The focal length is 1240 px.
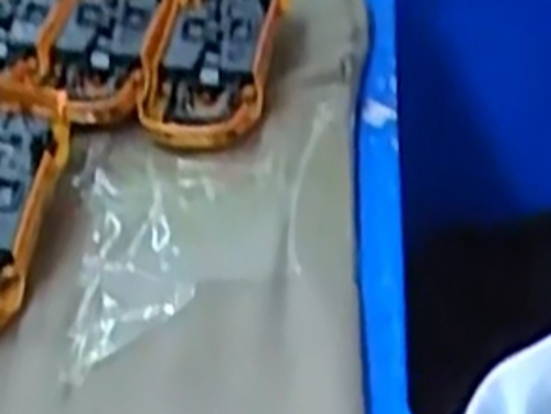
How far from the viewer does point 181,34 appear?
0.61 meters

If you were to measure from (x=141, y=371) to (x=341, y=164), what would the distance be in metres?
0.16

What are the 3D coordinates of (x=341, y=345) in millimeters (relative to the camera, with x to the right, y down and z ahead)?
(25, 53, 479)

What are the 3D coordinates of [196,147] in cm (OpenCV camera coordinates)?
(-3.6, -2.7, 57.1)

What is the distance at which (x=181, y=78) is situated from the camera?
595 mm

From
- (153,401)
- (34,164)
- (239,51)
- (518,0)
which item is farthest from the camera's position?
(518,0)

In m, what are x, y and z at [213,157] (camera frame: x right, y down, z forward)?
(-0.028, -0.023, 0.565)

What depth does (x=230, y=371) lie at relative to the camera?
469 mm

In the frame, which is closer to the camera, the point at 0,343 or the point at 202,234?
the point at 0,343

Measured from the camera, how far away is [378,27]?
67.0 centimetres

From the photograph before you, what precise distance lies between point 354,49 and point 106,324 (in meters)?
0.22

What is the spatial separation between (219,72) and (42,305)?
0.16m

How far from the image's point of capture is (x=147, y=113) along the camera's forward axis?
0.58 meters

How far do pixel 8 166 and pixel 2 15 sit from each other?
0.451ft

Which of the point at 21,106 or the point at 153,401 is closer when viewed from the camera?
the point at 153,401

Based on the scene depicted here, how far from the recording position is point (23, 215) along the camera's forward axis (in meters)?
0.51

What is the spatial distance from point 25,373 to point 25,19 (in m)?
0.23

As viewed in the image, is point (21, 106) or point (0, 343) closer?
point (0, 343)

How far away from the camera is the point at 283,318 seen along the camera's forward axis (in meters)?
0.49

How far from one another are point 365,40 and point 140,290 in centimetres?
21.4

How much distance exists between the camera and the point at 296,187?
1.795 ft

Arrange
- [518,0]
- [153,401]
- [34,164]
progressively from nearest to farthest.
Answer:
[153,401], [34,164], [518,0]

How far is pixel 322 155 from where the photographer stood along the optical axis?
570 mm
